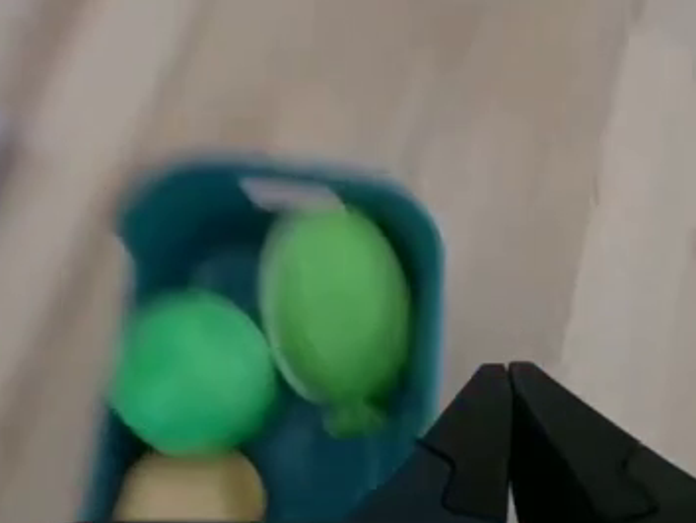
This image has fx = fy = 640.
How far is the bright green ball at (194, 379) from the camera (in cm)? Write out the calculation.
Real size ~ 5.2 cm
Edge pixels: (135, 314), (248, 438)
Size in the image = sqrt((248 - 135)**2 + (438 - 314)**2) = 168 px
Distance from the camera = focal length * real size / size in the image = 640 * 5.2 / 168 = 19.8 cm
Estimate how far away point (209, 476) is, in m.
0.199
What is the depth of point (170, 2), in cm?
27.9
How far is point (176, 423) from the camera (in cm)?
18.8
